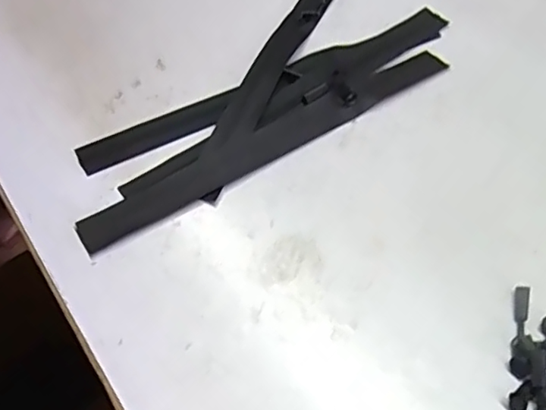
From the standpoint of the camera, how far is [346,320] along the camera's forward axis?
0.402 m

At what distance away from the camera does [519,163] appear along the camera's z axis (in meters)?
0.484

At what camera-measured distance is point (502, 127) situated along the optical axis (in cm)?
50.6

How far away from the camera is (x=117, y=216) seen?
1.436ft

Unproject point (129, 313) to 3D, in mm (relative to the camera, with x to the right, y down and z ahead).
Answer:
(-98, 74, 396)

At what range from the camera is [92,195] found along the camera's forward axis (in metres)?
0.445

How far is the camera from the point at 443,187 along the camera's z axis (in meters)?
0.467

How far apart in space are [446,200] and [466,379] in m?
0.140

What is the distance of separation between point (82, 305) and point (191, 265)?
0.259 ft

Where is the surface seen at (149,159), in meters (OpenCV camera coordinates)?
(-0.099, -0.036, 0.469)

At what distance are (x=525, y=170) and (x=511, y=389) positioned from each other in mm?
187

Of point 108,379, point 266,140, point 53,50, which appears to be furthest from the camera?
point 53,50

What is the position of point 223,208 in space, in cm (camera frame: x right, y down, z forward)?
(-3.8, 0.3, 44.4)

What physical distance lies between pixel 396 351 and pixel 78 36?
39.4cm

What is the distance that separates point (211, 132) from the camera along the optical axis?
1.585 ft

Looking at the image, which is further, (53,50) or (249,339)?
(53,50)

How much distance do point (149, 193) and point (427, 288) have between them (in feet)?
0.715

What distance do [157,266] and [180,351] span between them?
64mm

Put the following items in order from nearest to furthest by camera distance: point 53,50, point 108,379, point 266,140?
point 108,379 → point 266,140 → point 53,50

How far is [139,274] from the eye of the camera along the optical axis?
0.411m

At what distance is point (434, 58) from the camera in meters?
0.546

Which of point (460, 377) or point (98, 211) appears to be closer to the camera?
point (460, 377)
